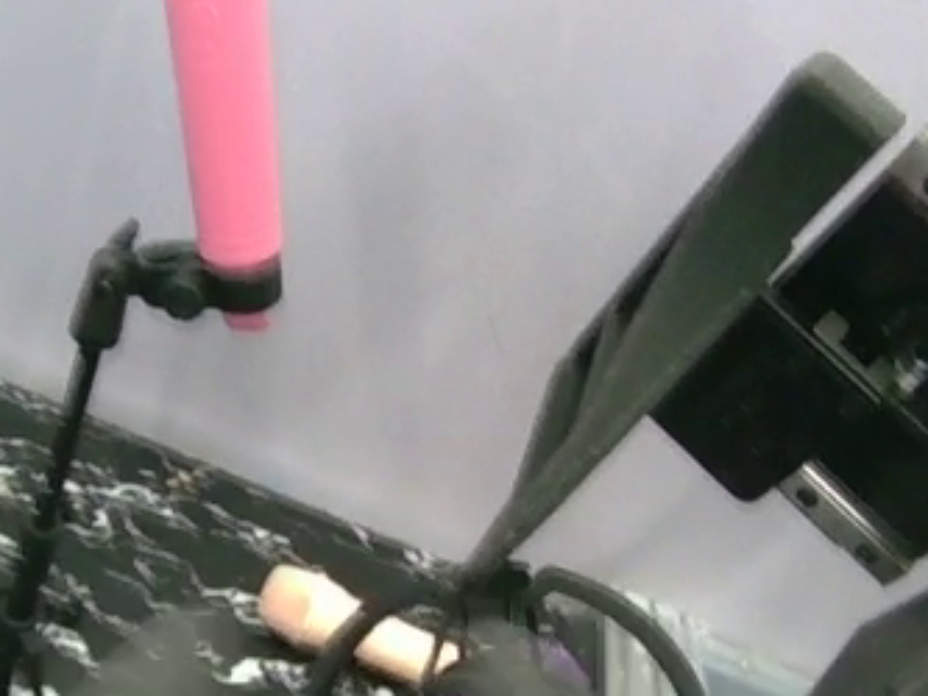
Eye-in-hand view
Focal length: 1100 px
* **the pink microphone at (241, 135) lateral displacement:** 4.1 centimeters left
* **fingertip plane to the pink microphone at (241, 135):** 27.0 centimeters
